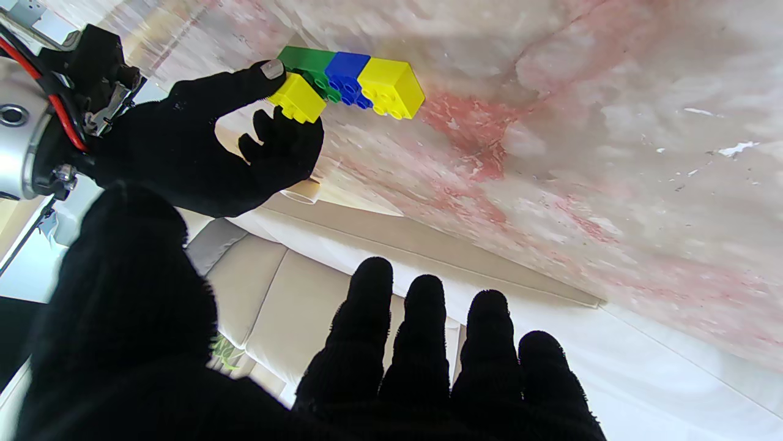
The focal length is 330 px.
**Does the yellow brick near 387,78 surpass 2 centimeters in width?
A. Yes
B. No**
A. Yes

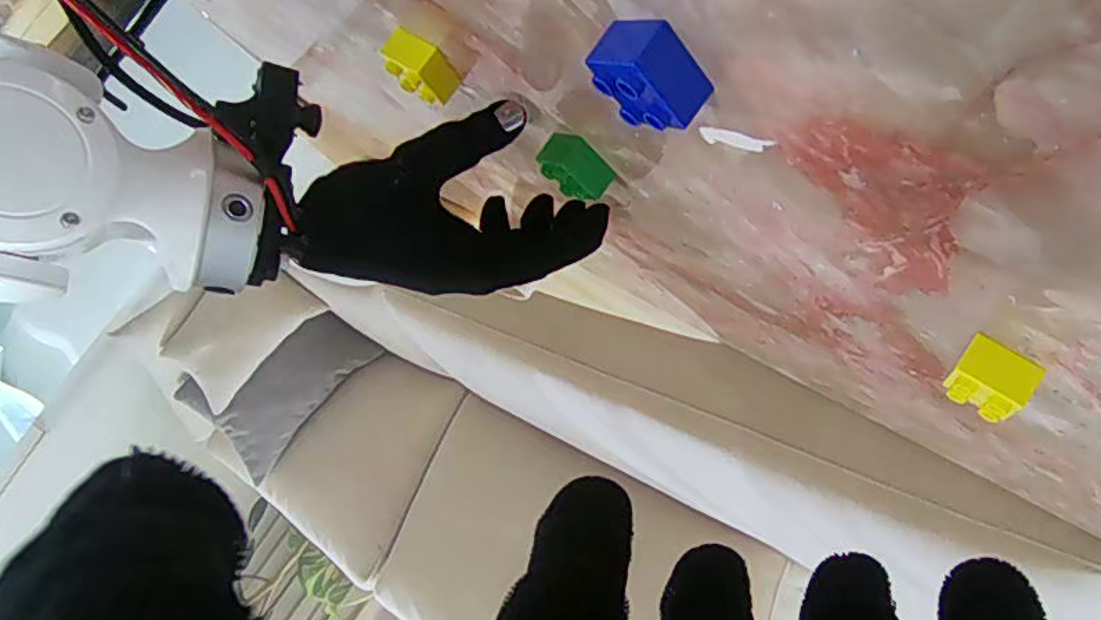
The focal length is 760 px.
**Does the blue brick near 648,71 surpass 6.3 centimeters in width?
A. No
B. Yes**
A. No

